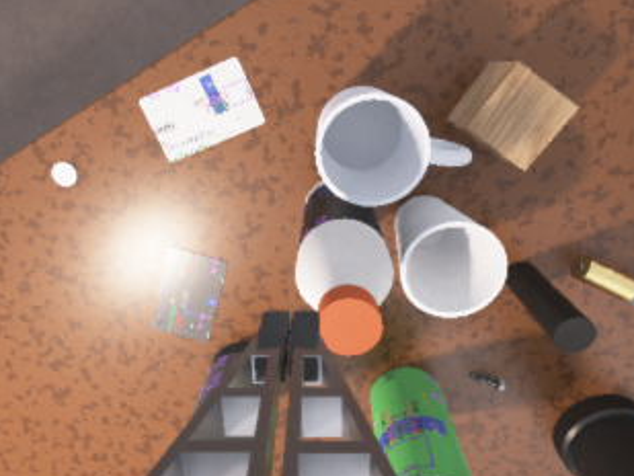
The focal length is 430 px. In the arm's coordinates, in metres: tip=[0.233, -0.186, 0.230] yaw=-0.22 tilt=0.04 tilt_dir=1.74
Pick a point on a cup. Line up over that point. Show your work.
Cup: pixel (446, 259)
Where the gripper would land: (310, 174)
Offset right in the image ≈ 0.106 m
Offset up in the image ≈ -0.061 m
Image right, in the arm's axes = (cos(yaw), sin(yaw)) = (cos(-0.22), sin(-0.22)) = (0.976, -0.218)
Image up, in the arm's axes = (-sin(yaw), cos(yaw)) = (0.218, 0.976)
Move = offset right × image right + offset up × image up = 0.106 × (0.976, -0.218) + (-0.061) × (0.218, 0.976) = (0.090, -0.083) m
Target = tip + move = (0.233, -0.186) + (0.090, -0.083) = (0.323, -0.269) m
Distance to move = √(0.090² + (-0.083)²) = 0.122 m
Lined up before the move (within 0.02 m)? 0.122 ≥ 0.02, so no
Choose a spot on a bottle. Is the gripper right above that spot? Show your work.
Bottle: pixel (343, 269)
Where the gripper would land: (310, 174)
Offset right in the image ≈ 0.021 m
Offset up in the image ≈ -0.014 m
Image right, in the arm's axes = (cos(yaw), sin(yaw)) = (cos(-0.22), sin(-0.22)) = (0.976, -0.218)
Image up, in the arm's axes = (-sin(yaw), cos(yaw)) = (0.218, 0.976)
Move = offset right × image right + offset up × image up = 0.021 × (0.976, -0.218) + (-0.014) × (0.218, 0.976) = (0.017, -0.018) m
Target = tip + move = (0.233, -0.186) + (0.017, -0.018) = (0.250, -0.204) m
Distance to move = √(0.017² + (-0.018)²) = 0.025 m
Lined up (within 0.02 m)? 0.025 ≥ 0.02, so no
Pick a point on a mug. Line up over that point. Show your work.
Mug: pixel (376, 146)
Where the gripper would land: (310, 174)
Offset right in the image ≈ 0.052 m
Offset up in the image ≈ 0.023 m
Image right, in the arm's axes = (cos(yaw), sin(yaw)) = (cos(-0.22), sin(-0.22)) = (0.976, -0.218)
Image up, in the arm's axes = (-sin(yaw), cos(yaw)) = (0.218, 0.976)
Move = offset right × image right + offset up × image up = 0.052 × (0.976, -0.218) + 0.023 × (0.218, 0.976) = (0.056, 0.011) m
Target = tip + move = (0.233, -0.186) + (0.056, 0.011) = (0.289, -0.175) m
Distance to move = √(0.056² + 0.011²) = 0.057 m
Lined up before the move (within 0.02 m)? 0.057 ≥ 0.02, so no
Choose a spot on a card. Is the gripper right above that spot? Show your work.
Card: pixel (202, 109)
Where the gripper would land: (310, 174)
Offset right in the image ≈ -0.085 m
Offset up in the image ≈ 0.053 m
Image right, in the arm's axes = (cos(yaw), sin(yaw)) = (cos(-0.22), sin(-0.22)) = (0.976, -0.218)
Image up, in the arm's axes = (-sin(yaw), cos(yaw)) = (0.218, 0.976)
Move = offset right × image right + offset up × image up = -0.085 × (0.976, -0.218) + 0.053 × (0.218, 0.976) = (-0.071, 0.070) m
Target = tip + move = (0.233, -0.186) + (-0.071, 0.070) = (0.162, -0.116) m
Distance to move = √((-0.071)² + 0.070²) = 0.100 m
Lined up (within 0.02 m)? 0.100 ≥ 0.02, so no
